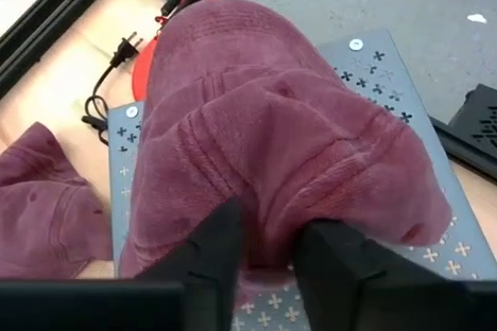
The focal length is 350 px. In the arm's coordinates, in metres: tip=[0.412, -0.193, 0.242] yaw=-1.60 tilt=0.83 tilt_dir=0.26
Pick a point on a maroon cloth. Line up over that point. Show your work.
Maroon cloth: at (263, 135)
Going straight down, the gripper lands at: (262, 209)
Gap right in the picture ~ 0.004 m
Gap up in the picture ~ 0.019 m
Picture right, in the arm's axes = (cos(yaw), sin(yaw)) = (cos(-1.60), sin(-1.60)) = (-0.029, -1.000)
Picture up, in the arm's axes = (-sin(yaw), cos(yaw)) = (1.000, -0.029)
Move = gap right * picture right + gap up * picture up = 0.004 * (-0.029, -1.000) + 0.019 * (1.000, -0.029) = (0.019, -0.005) m
New position = tip + move = (0.412, -0.193) + (0.019, -0.005) = (0.431, -0.198) m
Length of the move = sqrt(0.019**2 + (-0.005)**2) = 0.01965 m
Lined up before moving (within 0.02 m)? 0.01965 < 0.02, so yes
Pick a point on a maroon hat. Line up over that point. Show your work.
Maroon hat: at (39, 233)
Going straight down, the gripper lands at: (262, 209)
Gap right in the picture ~ -0.258 m
Gap up in the picture ~ 0.035 m (measured in the arm's xy plane; from this camera angle, the point appears below the landing spot)
Picture right, in the arm's axes = (cos(yaw), sin(yaw)) = (cos(-1.60), sin(-1.60)) = (-0.029, -1.000)
Picture up, in the arm's axes = (-sin(yaw), cos(yaw)) = (1.000, -0.029)
Move = gap right * picture right + gap up * picture up = -0.258 * (-0.029, -1.000) + 0.035 * (1.000, -0.029) = (0.042, 0.257) m
New position = tip + move = (0.412, -0.193) + (0.042, 0.257) = (0.454, 0.064) m
Length of the move = sqrt(0.042**2 + 0.257**2) = 0.260 m
Lined up before moving (within 0.02 m)? 0.260 >= 0.02, so no
